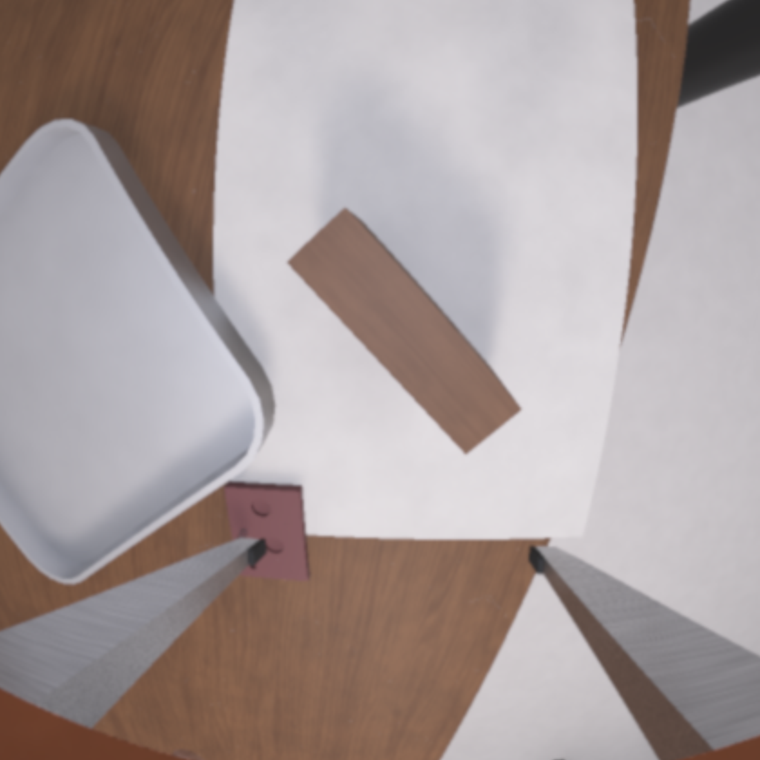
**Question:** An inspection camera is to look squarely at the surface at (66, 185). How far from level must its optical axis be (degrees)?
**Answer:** 90°

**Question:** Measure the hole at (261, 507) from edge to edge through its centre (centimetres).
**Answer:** 1.5 cm

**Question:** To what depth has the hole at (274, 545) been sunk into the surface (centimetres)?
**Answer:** 0.3 cm

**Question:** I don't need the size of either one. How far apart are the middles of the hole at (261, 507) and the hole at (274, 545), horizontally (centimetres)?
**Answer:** 3.4 cm

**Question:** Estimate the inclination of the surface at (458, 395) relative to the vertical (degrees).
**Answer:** 90°

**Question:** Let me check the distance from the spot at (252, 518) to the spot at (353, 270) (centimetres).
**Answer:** 21.3 cm

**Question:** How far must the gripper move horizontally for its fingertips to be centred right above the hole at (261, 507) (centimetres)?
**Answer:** 12.4 cm

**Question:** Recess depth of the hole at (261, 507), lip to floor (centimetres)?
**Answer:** 0.3 cm

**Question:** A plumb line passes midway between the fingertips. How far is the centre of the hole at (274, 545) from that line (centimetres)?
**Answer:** 14.2 cm

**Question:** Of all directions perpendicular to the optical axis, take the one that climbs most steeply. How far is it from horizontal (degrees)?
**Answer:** 16°

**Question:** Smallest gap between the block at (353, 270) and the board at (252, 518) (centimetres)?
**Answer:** 12.0 cm

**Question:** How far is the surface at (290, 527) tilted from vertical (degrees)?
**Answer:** 90°

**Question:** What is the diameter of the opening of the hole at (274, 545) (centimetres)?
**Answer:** 1.5 cm

